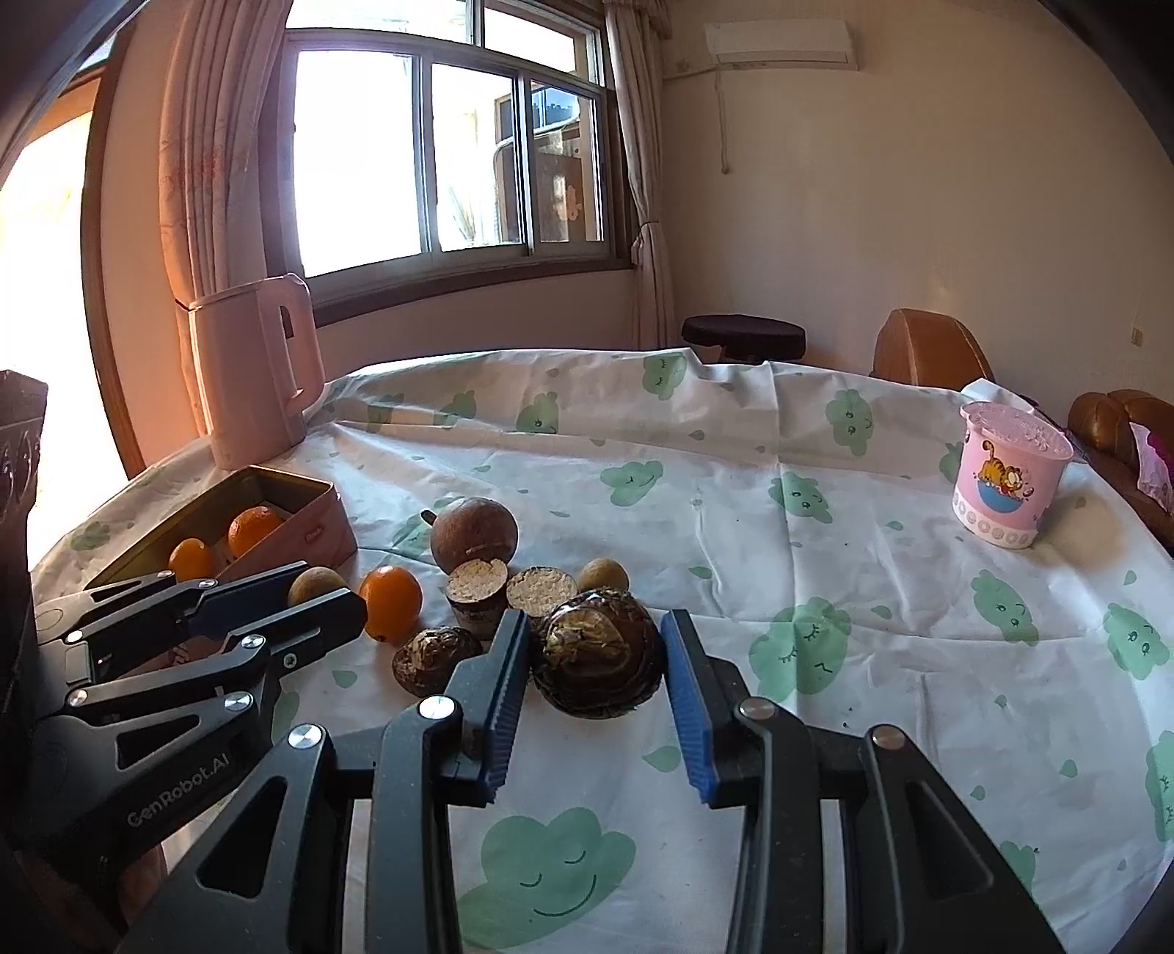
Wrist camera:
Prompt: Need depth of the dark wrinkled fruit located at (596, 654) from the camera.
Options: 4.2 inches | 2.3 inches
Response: 4.2 inches

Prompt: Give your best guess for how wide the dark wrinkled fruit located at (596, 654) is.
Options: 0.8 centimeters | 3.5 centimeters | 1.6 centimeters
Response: 3.5 centimeters

